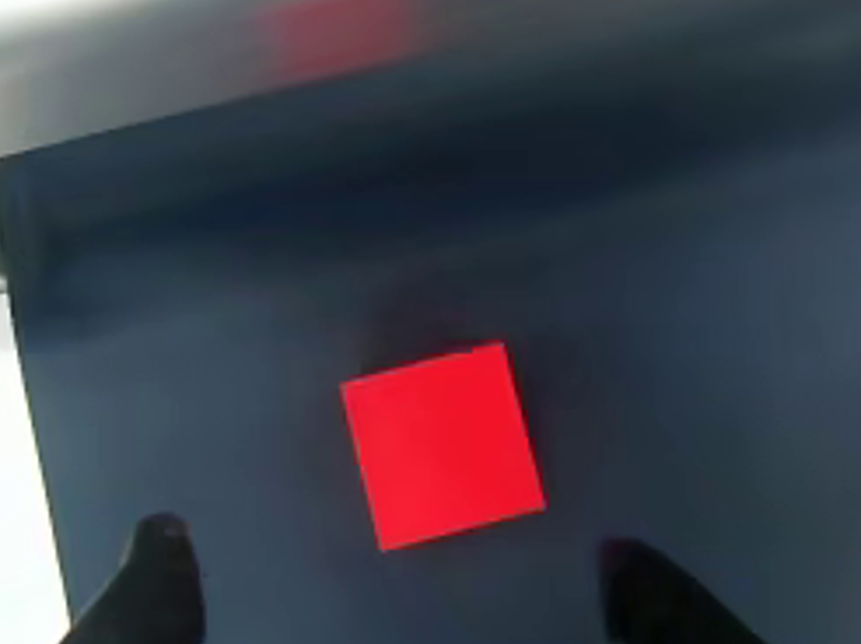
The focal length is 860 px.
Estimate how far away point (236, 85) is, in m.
0.121
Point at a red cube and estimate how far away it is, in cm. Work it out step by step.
Position in the image: (439, 446)
Edges: (421, 358), (465, 531)
Apparent size = sqrt((465 - 421)^2 + (531 - 358)^2) = 179 px
Actual size: about 3.1 cm
Depth = focal length * actual size / apparent size = 860 * 3.1 / 179 = 14.9 cm
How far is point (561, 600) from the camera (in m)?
0.177
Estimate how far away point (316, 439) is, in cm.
18.0
